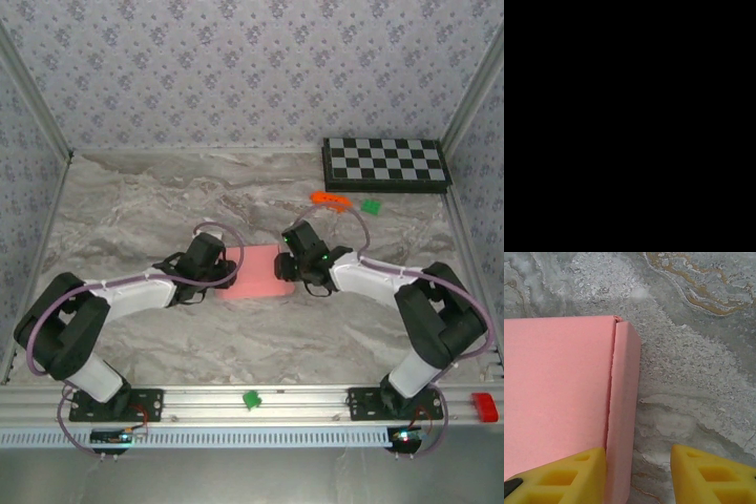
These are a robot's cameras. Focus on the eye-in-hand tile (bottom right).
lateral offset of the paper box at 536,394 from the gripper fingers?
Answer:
Something like 5.5 centimeters left.
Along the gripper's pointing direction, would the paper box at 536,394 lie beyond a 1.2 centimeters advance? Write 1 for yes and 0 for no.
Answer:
1
